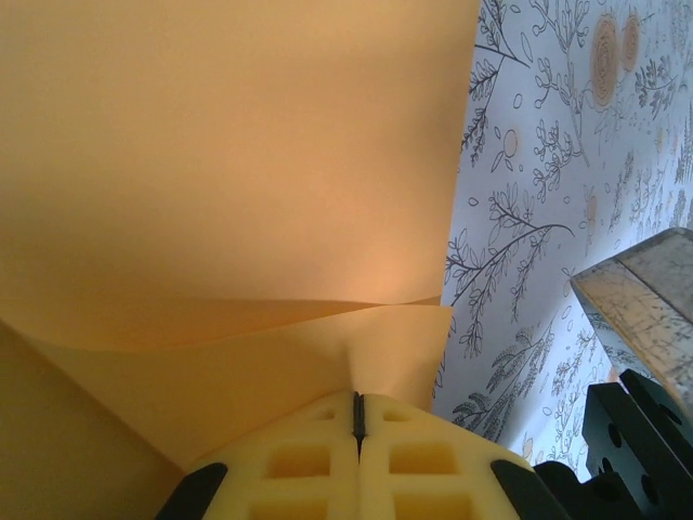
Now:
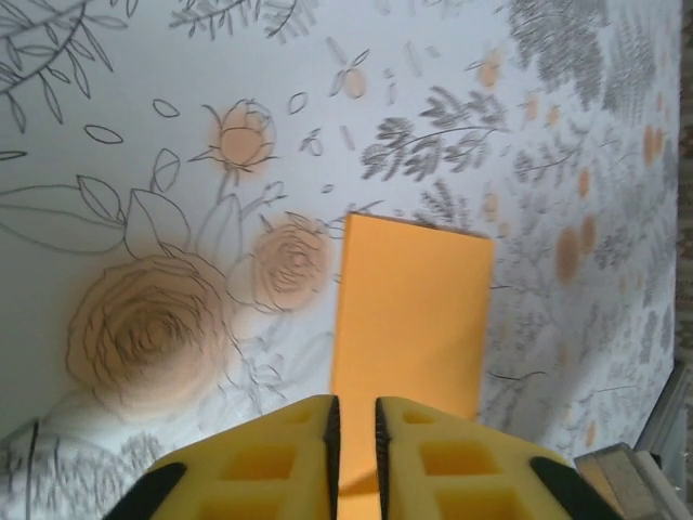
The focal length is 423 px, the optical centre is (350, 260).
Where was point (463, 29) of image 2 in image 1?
out of view
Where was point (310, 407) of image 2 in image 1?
on the gripper
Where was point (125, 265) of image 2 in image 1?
out of view
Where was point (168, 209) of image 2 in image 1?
out of view
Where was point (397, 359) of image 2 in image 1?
[316, 112]
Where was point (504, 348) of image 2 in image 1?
[517, 170]
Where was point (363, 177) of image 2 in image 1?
out of view
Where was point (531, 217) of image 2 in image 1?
out of view
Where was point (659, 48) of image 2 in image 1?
out of view
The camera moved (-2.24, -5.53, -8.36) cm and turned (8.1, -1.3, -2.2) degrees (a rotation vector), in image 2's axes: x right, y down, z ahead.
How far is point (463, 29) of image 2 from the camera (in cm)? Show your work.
In image 1: out of view, so can't triangulate
Depth ≈ 18.2 cm
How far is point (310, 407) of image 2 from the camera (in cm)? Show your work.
In image 1: it moves with the camera, so can't triangulate
Depth ≈ 8.3 cm
